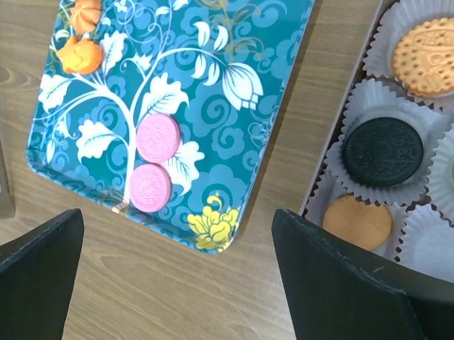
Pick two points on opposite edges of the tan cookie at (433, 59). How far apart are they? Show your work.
Physical size ≈ 4.9 cm
Endpoints: (433, 19), (433, 96)
Size in pixels = 96 - 19 = 77 px
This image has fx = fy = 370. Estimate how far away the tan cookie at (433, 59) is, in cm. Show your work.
Distance from the camera = focal length · physical size / size in pixels = 370 · 4.9 / 77 = 23.5 cm
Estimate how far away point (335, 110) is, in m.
0.27
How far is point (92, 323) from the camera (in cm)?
38.3
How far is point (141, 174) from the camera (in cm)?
34.4
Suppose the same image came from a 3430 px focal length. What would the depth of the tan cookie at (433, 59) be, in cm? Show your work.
Distance from the camera = focal length · physical size / size in pixels = 3430 · 4.9 / 77 = 218.3 cm
